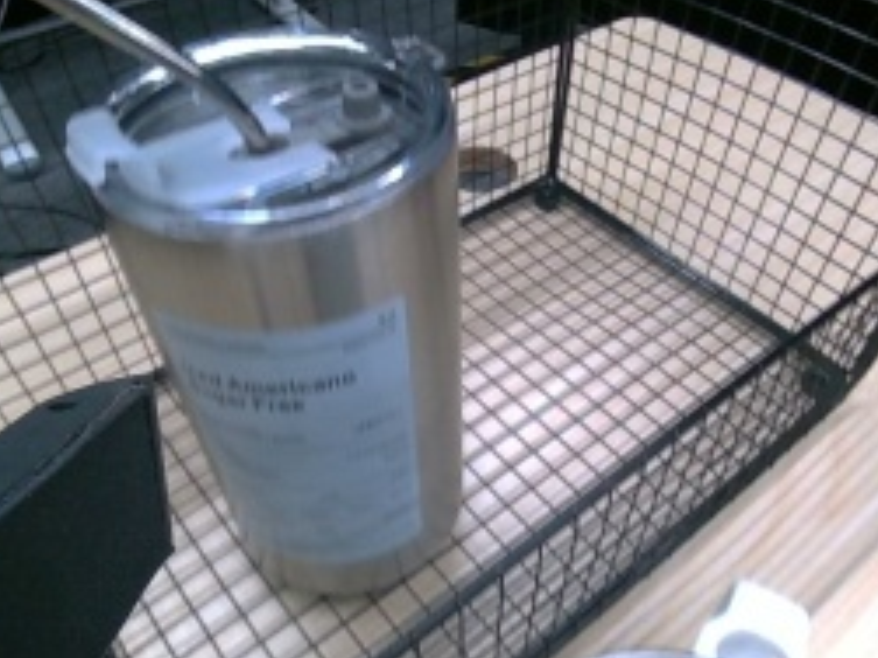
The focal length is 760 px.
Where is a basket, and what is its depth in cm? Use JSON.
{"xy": [704, 295], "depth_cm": 38.7}
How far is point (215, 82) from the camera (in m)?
0.167
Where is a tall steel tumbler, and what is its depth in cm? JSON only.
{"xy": [288, 246], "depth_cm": 15.1}
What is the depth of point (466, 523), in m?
0.298
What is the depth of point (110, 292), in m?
0.391
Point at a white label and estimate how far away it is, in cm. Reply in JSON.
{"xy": [299, 393], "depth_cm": 18.3}
